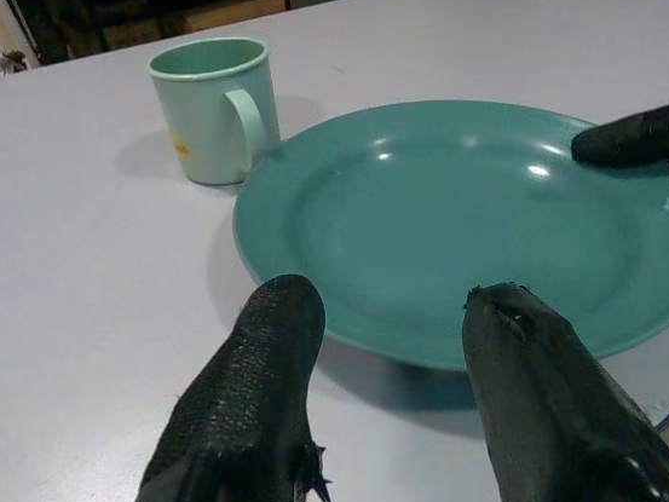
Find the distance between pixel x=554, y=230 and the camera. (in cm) About 26.1 cm
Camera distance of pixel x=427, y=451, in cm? About 17.7 cm
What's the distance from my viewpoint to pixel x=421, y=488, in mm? About 167 mm
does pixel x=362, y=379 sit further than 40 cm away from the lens Nope
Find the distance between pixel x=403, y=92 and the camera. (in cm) About 44.0 cm
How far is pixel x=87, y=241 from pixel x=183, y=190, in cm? About 7.0 cm
